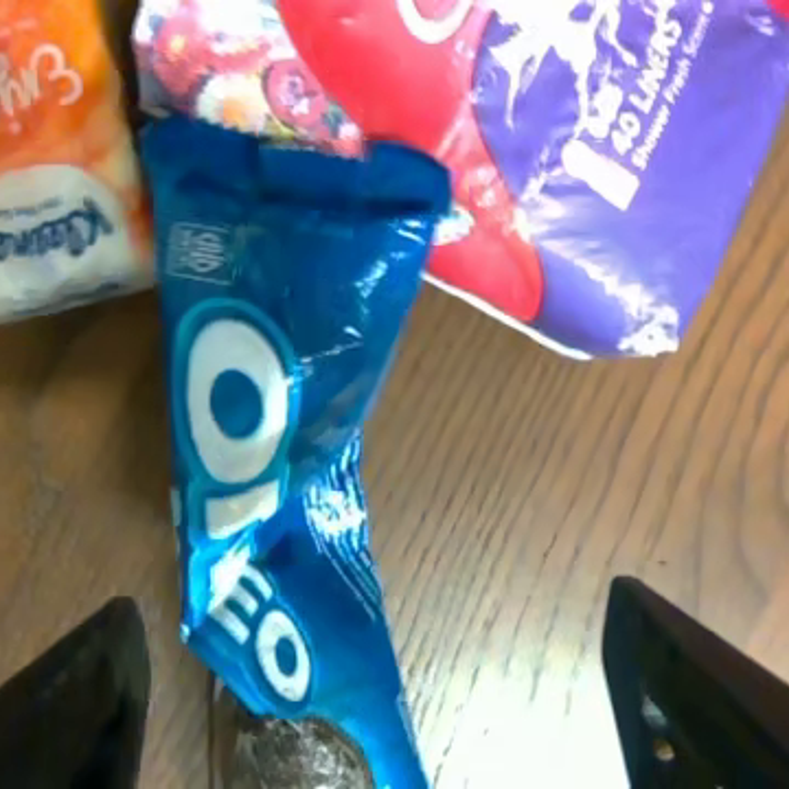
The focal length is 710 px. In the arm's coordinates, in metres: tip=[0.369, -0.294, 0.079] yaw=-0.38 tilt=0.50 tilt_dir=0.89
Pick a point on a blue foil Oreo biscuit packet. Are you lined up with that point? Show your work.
Blue foil Oreo biscuit packet: pixel (266, 483)
Going straight down, the gripper lands at: (314, 568)
Offset right in the image ≈ -0.011 m
Offset up in the image ≈ 0.018 m
Image right, in the arm's axes = (cos(yaw), sin(yaw)) = (cos(-0.38), sin(-0.38)) = (0.929, -0.371)
Image up, in the arm's axes = (-sin(yaw), cos(yaw)) = (0.371, 0.929)
Move = offset right · image right + offset up · image up = -0.011 · (0.929, -0.371) + 0.018 · (0.371, 0.929) = (-0.004, 0.021) m
Goal = tip + move = (0.369, -0.294) + (-0.004, 0.021) = (0.365, -0.273) m
Distance to move = √((-0.004)² + 0.021²) = 0.021 m
Lined up (within 0.02 m)? 0.021 ≥ 0.02, so no
